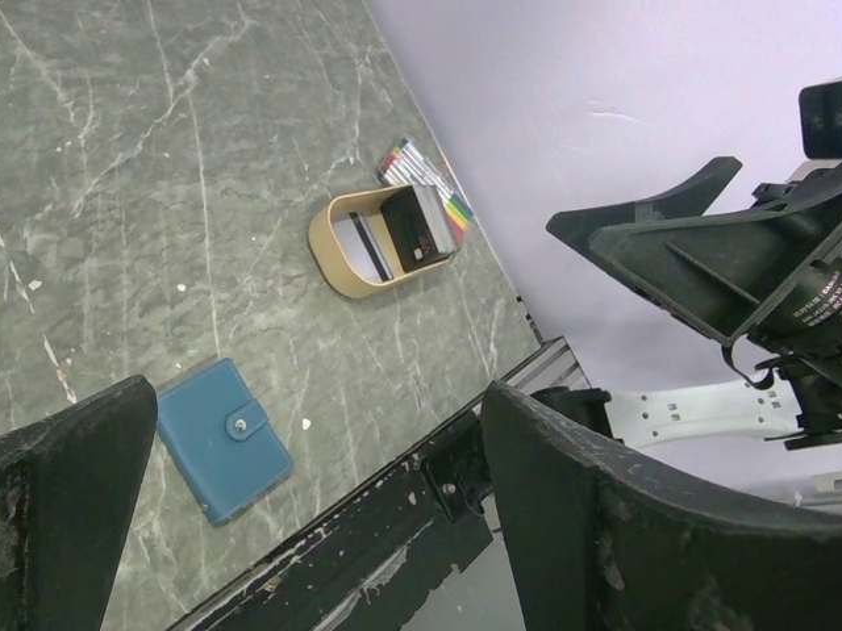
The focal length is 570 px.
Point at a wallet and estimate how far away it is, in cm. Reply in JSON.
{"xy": [222, 441], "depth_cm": 43.2}
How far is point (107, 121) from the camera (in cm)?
48.9
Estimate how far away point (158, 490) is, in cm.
40.7
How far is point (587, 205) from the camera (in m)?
0.765
